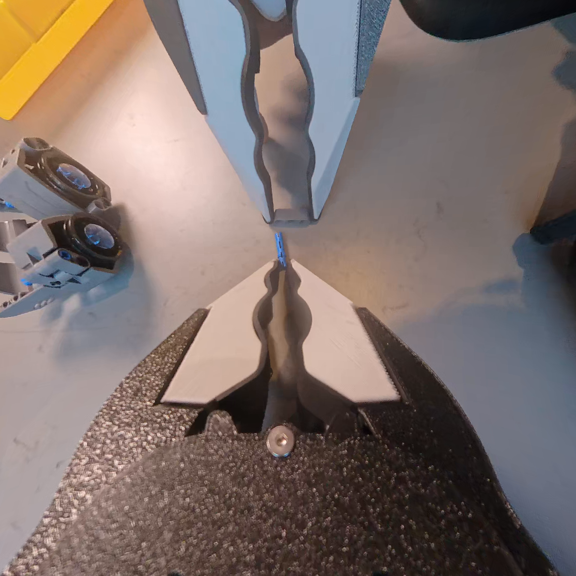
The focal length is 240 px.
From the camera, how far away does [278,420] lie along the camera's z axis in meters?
0.137

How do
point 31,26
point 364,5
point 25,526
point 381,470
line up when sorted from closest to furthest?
point 381,470 → point 364,5 → point 25,526 → point 31,26

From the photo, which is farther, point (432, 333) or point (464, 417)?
point (432, 333)

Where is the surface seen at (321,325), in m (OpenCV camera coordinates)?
(0.012, 0.014, 0.089)

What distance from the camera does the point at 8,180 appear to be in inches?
4.97

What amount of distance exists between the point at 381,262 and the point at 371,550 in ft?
0.441

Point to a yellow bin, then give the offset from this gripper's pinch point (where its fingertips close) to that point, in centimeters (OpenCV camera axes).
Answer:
(34,56), offset (-19.3, -16.2, 3.2)

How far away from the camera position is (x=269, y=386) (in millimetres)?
141

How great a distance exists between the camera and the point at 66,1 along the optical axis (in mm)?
179

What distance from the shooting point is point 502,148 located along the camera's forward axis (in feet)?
0.527

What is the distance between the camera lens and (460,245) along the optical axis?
0.150 meters

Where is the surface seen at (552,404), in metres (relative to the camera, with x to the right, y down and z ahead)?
(0.140, 0.062, 0.128)

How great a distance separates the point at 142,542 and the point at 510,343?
0.582ft

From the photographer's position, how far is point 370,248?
0.505 ft

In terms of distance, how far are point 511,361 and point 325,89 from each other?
0.170m

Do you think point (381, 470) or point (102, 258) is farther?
point (102, 258)

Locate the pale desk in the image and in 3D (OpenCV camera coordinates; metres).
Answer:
(436, 174), at (0.099, -0.075, 0.161)

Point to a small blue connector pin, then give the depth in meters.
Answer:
(280,245), 0.155 meters

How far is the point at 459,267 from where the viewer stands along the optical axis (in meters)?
0.147

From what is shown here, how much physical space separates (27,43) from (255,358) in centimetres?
28.0
